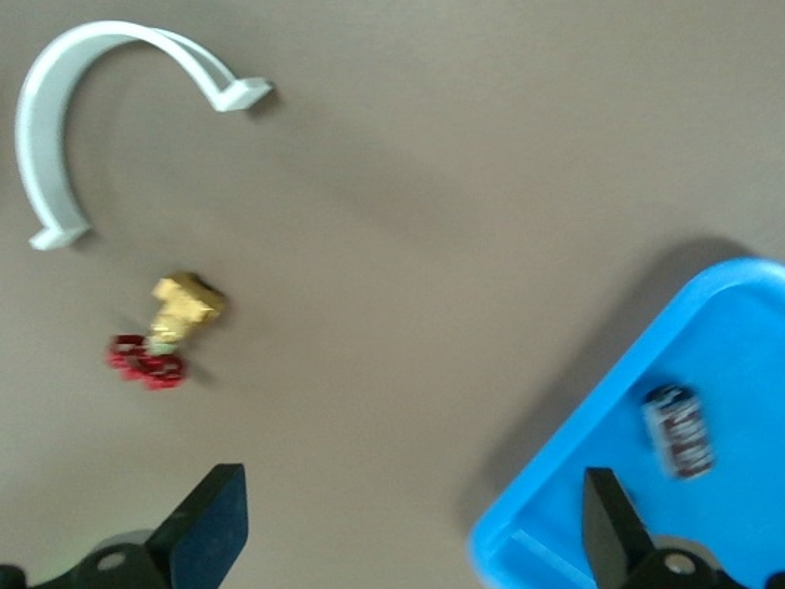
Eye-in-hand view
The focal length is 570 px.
Q1. What is the full left/right, up/down, forward/back move of the jaws toward the white curved clip, in millimeters?
A1. left: 232, up: 177 and forward: 202

